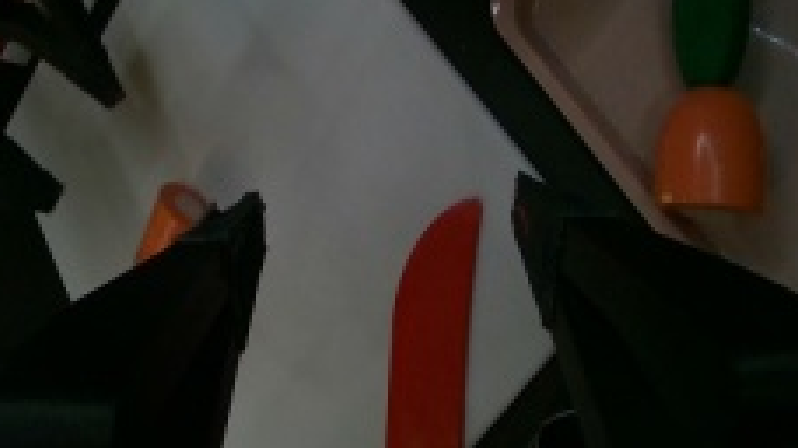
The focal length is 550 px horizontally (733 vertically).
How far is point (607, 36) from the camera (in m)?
0.28
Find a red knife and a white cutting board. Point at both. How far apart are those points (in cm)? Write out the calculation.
Red knife: at (432, 323), depth ≈ 29.9 cm
White cutting board: at (253, 47), depth ≈ 38.3 cm
Difference in the image plane ≈ 16.9 cm
Depth difference = 38.3 - 29.9 = 8.4 cm
Total distance = sqrt(difference in the image plane^2 + depth difference^2) = sqrt(16.9^2 + 8.4^2) = 18.9 cm
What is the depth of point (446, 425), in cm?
29.1
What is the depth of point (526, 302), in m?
0.28
